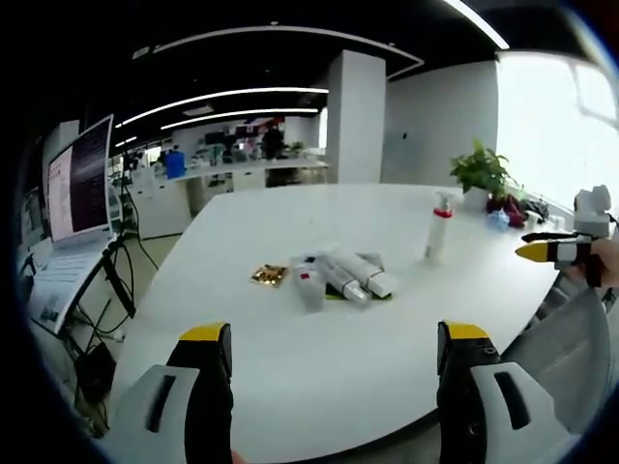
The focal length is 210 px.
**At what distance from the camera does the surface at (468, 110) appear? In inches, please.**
Around 68.4 in

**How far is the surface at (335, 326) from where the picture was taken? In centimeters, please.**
Around 28.3 cm

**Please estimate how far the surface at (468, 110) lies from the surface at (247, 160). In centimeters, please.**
Around 349.8 cm

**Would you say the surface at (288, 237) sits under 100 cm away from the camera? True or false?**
True

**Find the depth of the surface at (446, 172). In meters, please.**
Around 2.344 m

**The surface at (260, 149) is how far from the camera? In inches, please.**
Around 156.7 in

